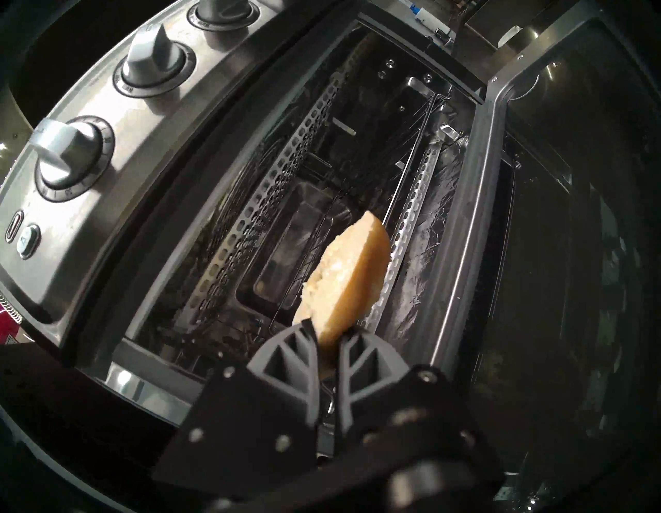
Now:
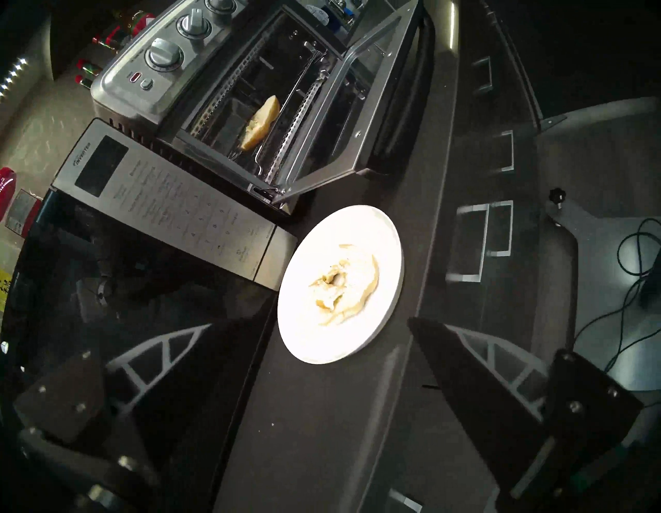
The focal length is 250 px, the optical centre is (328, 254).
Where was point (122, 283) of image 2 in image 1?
out of view
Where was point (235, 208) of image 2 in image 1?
out of view
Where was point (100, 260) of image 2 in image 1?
out of view
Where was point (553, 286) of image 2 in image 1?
out of view
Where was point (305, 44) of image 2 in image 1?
[409, 82]
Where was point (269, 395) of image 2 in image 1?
out of view
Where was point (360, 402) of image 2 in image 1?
out of view
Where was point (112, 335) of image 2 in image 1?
out of view
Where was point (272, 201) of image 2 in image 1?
hidden
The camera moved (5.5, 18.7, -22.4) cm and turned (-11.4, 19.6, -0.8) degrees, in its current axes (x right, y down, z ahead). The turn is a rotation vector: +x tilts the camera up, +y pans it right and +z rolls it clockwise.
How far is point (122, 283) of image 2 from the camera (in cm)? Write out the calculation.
In image 1: out of view, so can't triangulate
Estimated depth ≈ 23.0 cm
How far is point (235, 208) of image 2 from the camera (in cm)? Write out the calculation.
In image 1: out of view, so can't triangulate
Estimated depth ≈ 31.3 cm
